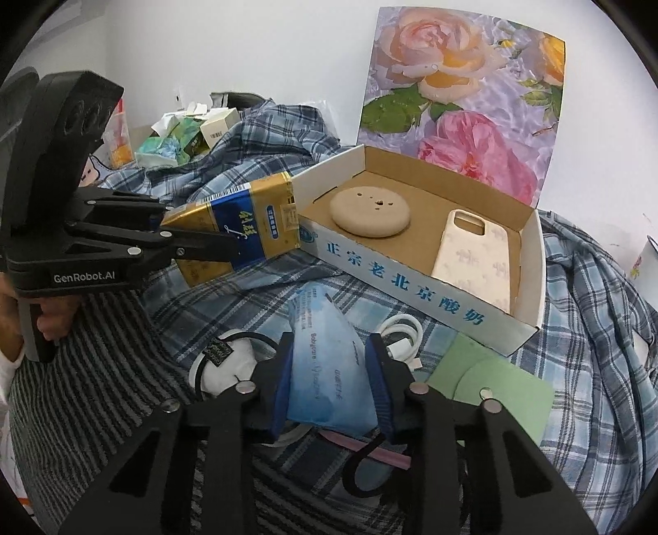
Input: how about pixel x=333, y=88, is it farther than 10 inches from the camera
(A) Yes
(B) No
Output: (A)
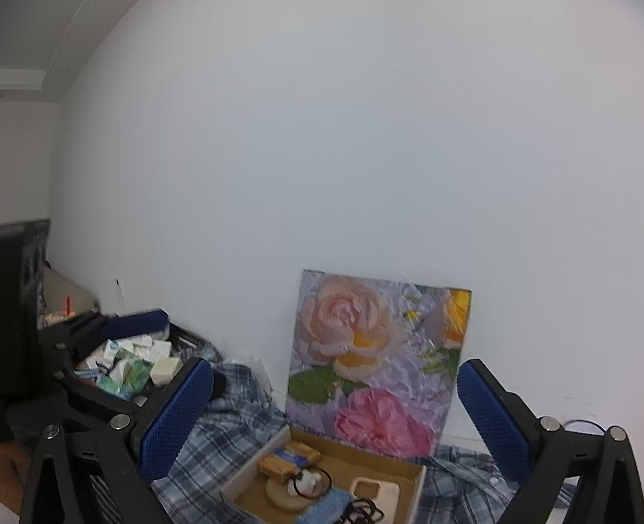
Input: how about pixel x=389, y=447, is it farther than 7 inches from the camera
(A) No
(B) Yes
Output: (B)
